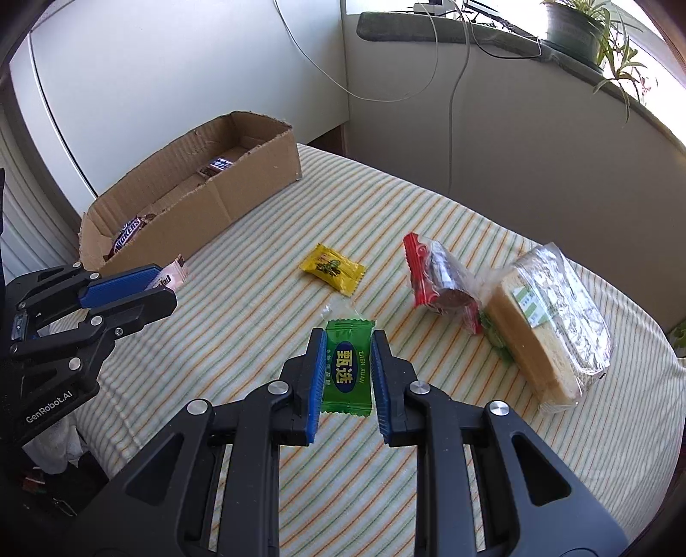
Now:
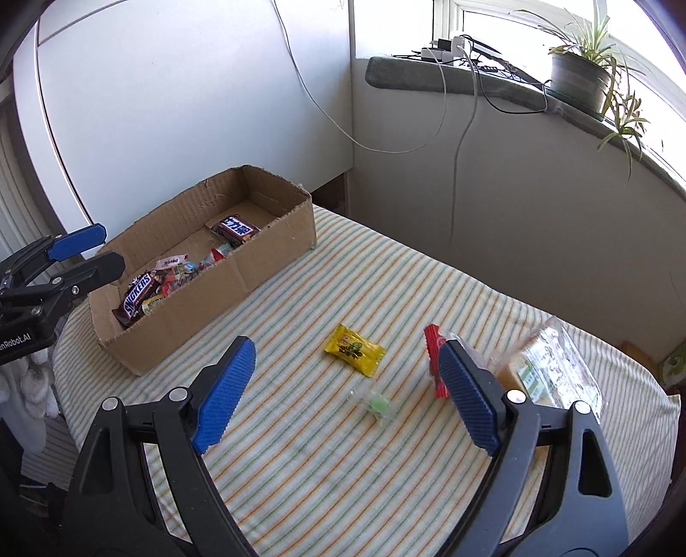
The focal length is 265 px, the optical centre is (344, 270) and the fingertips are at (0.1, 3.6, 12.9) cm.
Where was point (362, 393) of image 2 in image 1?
[340, 312]
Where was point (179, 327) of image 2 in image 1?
[161, 257]
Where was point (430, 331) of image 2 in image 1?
[408, 238]
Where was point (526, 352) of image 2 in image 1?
[521, 270]
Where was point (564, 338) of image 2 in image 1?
[564, 264]
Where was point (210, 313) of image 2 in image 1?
[195, 243]
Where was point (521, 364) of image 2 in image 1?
[516, 284]
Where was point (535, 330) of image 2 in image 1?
[530, 251]
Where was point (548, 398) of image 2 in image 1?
[549, 323]
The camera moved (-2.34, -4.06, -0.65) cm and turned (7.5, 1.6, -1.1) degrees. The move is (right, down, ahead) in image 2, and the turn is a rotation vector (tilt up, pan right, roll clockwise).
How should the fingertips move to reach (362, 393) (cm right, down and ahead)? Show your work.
Same point in image 1: (340, 312)
Lens distortion: too large to triangulate
Depth by eye ≈ 19.1 cm
Right of the camera ≈ 1.4 cm
Down from the camera ≈ 9.6 cm
From the fingertips = (right, down, depth) − fingertips = (1.4, 9.6, 19.1) − (0.1, 3.6, 12.9) = (1.3, 6.0, 6.2) cm
Would the fingertips close on that exact spot? no
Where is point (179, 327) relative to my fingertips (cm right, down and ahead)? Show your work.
Same point in image 1: (161, 257)
Lens distortion: too large to triangulate
Depth by eye ≈ 20.1 cm
Right of the camera ≈ -14.9 cm
Down from the camera ≈ 5.2 cm
From the fingertips = (right, down, depth) − fingertips = (-14.9, 5.2, 20.1) − (0.1, 3.6, 12.9) = (-15.0, 1.6, 7.2) cm
Would the fingertips close on that exact spot? no
